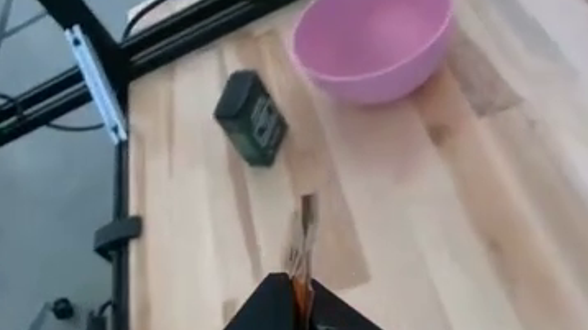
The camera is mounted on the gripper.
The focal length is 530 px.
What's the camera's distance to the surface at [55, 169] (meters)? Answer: 2.111 meters.
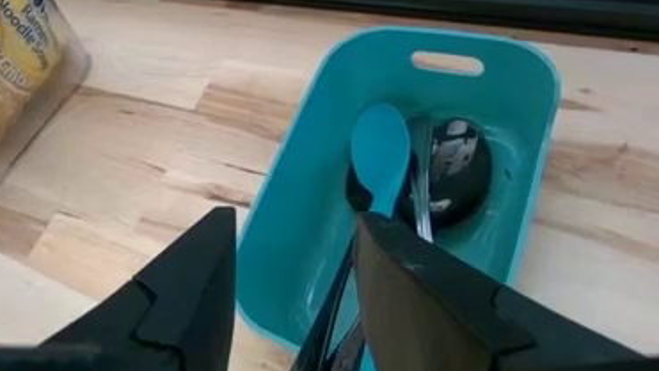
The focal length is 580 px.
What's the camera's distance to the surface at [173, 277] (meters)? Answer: 0.074 meters.
